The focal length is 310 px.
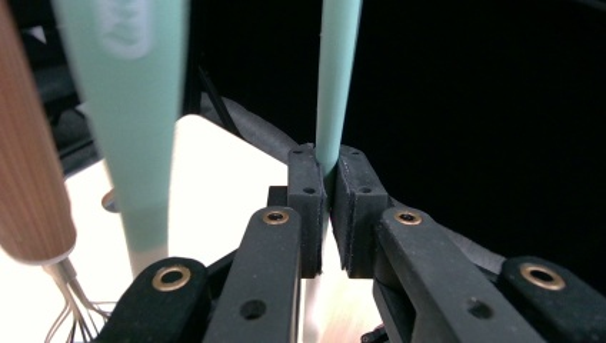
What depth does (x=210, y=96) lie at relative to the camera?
4.957ft

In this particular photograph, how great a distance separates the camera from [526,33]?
844 mm

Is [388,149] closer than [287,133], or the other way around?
[388,149]

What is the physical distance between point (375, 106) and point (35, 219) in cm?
114.2

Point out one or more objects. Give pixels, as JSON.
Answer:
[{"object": "wide mint-green utensil handle", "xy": [127, 86]}]

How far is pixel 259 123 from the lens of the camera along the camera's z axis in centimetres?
175.8

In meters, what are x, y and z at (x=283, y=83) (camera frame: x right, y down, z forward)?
(-0.096, -0.436, 1.533)

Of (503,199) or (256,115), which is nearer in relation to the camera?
(503,199)

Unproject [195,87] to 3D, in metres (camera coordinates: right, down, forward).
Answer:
(-0.533, -0.414, 1.527)

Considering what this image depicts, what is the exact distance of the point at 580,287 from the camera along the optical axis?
58mm

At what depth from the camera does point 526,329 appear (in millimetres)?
47

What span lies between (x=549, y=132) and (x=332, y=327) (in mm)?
961

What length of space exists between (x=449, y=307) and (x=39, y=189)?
9.0 cm

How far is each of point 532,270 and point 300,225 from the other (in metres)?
0.049

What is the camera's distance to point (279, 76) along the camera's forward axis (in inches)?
60.00

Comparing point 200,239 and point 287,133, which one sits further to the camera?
point 287,133

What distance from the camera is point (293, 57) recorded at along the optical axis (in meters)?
1.439

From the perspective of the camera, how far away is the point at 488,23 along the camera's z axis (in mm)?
872
